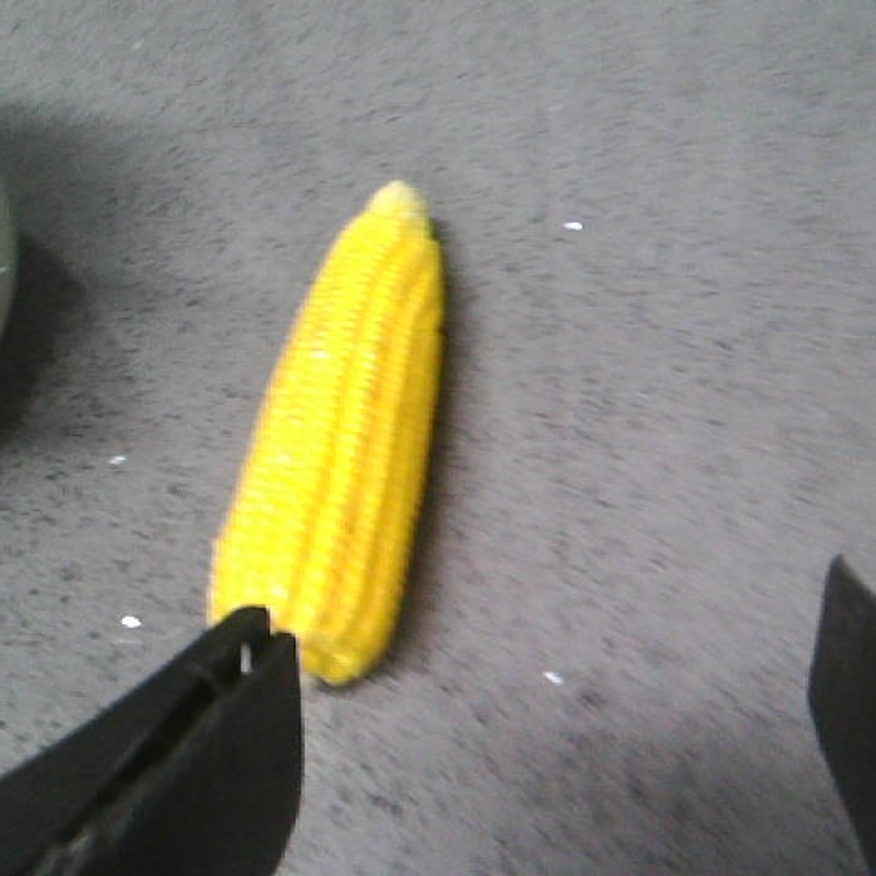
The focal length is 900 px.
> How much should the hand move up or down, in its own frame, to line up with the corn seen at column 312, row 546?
4 cm down.
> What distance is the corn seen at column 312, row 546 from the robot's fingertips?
About 13 cm.
